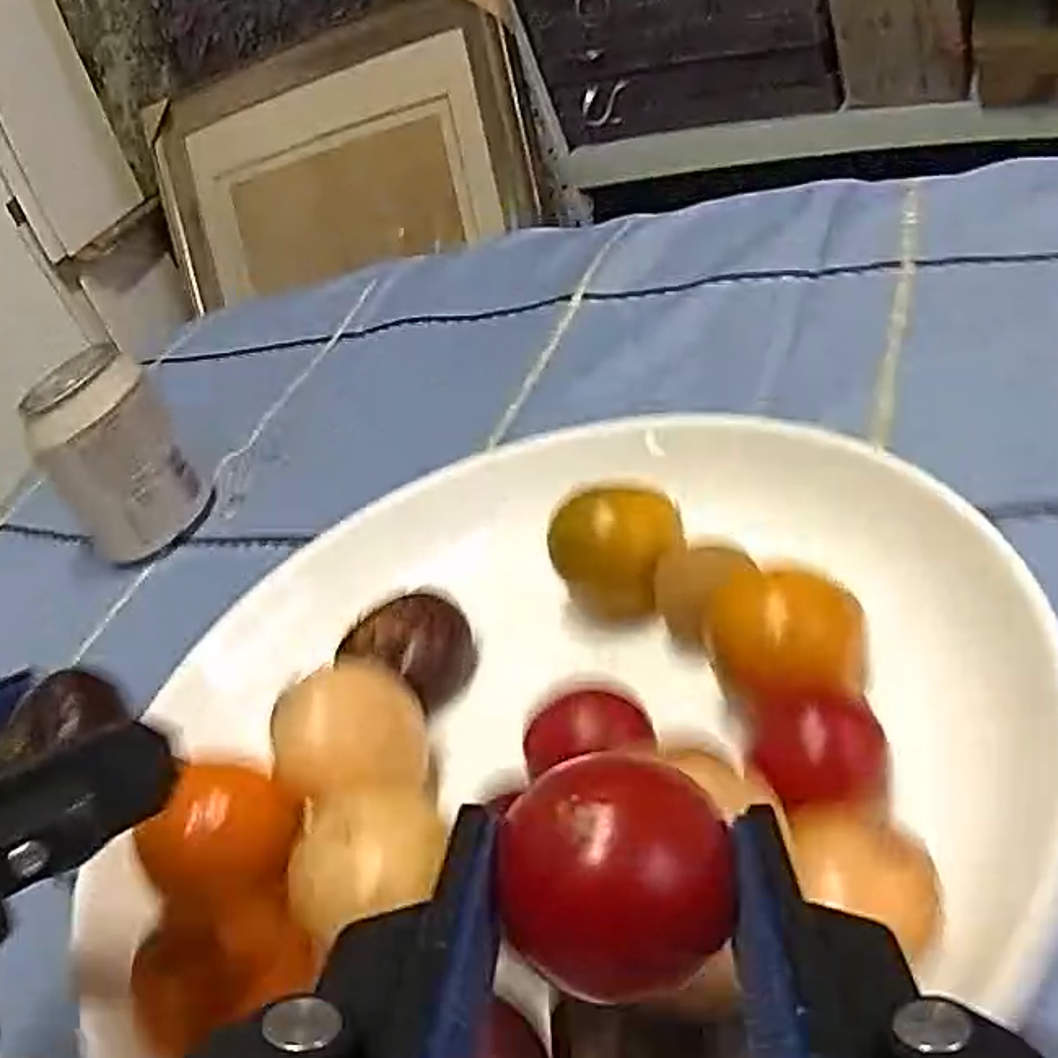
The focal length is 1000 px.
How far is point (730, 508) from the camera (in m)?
0.30
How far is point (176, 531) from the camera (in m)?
0.43
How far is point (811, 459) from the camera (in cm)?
28.1
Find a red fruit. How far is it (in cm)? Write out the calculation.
Position in the image: (616, 879)
Edges: (615, 752), (615, 1001)
Size in pixels = 1001 - 752 = 249 px
Physical size ~ 3.0 cm
Depth = focal length * physical size / size in pixels = 1000 * 3.0 / 249 = 12.0 cm
